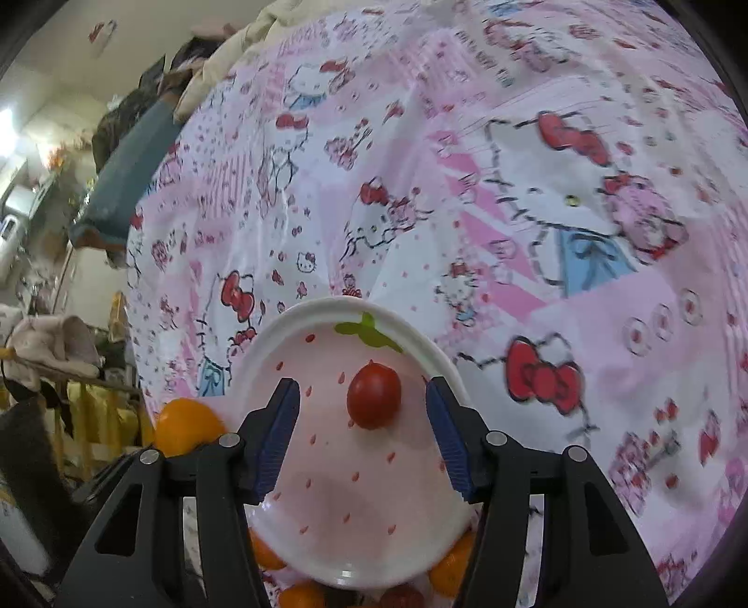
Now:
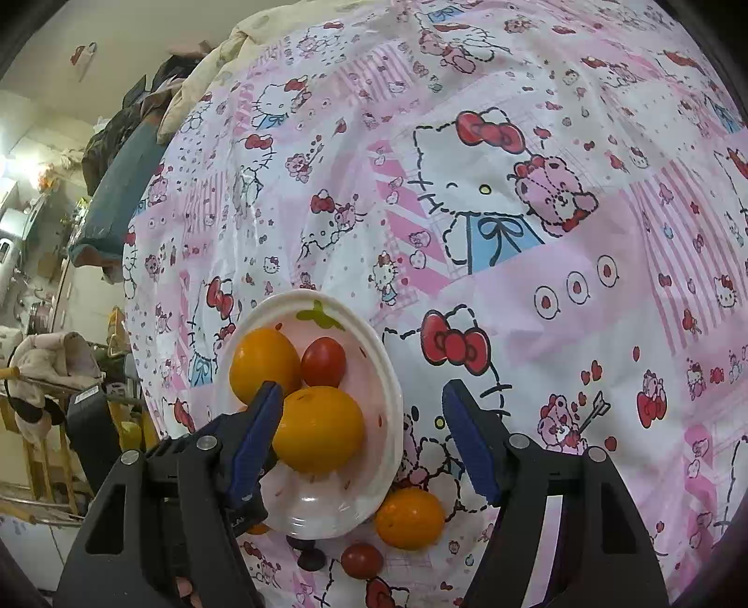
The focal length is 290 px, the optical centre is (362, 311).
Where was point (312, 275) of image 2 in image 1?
[357, 278]
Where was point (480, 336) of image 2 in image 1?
[573, 372]
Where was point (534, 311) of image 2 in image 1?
[625, 345]
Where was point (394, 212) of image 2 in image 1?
[470, 213]
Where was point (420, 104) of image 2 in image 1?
[488, 98]
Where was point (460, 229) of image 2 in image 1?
[550, 243]
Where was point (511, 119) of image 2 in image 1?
[595, 128]
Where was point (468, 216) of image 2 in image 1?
[558, 229]
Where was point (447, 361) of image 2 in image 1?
[534, 398]
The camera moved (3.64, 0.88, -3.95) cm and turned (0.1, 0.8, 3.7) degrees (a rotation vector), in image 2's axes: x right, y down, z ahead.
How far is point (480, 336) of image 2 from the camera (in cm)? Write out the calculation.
In image 1: (573, 372)
Lens distortion: too large to triangulate
Estimated depth ≈ 15.2 cm
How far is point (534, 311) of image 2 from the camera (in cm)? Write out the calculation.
In image 1: (625, 345)
Lens distortion: too large to triangulate
Estimated depth ≈ 13.9 cm
